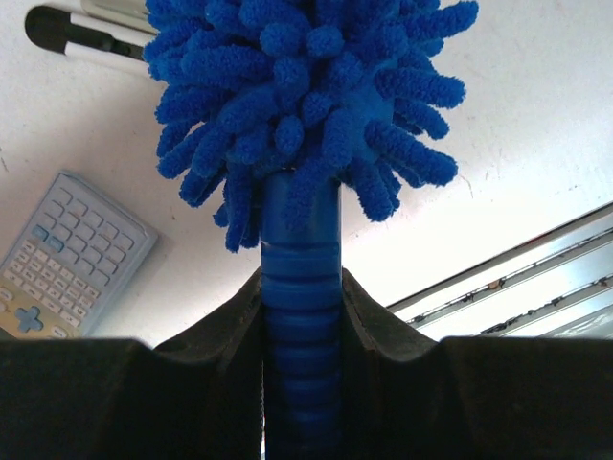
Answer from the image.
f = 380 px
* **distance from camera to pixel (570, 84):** 24.4 centimetres
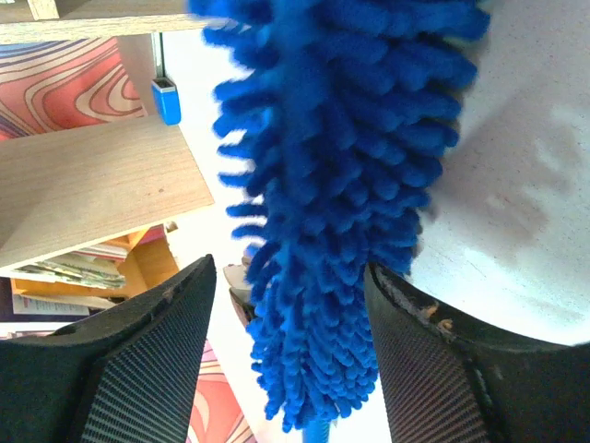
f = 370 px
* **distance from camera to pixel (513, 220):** 13.3 centimetres
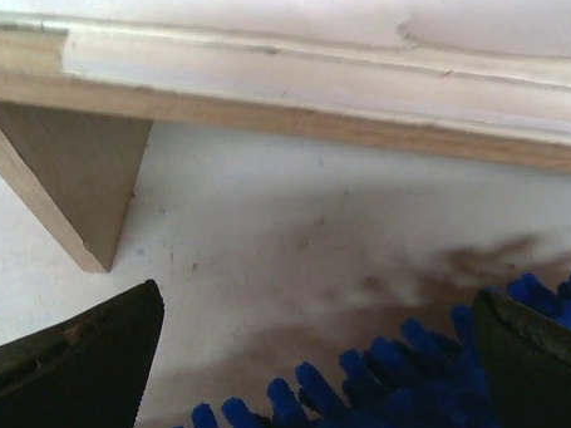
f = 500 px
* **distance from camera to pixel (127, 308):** 12.5 centimetres
